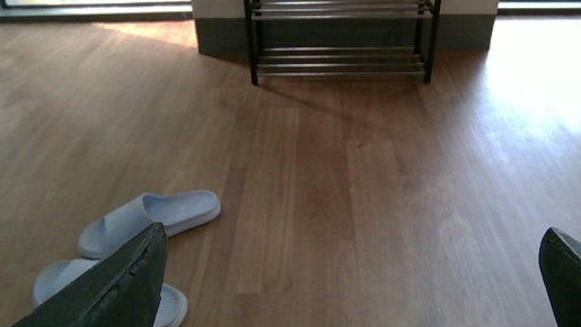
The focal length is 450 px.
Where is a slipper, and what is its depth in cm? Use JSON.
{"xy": [185, 211], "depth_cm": 80.3}
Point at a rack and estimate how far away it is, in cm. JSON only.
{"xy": [413, 60], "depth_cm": 140.2}
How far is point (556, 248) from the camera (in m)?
0.092
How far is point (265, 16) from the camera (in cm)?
133.8
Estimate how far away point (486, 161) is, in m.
0.973
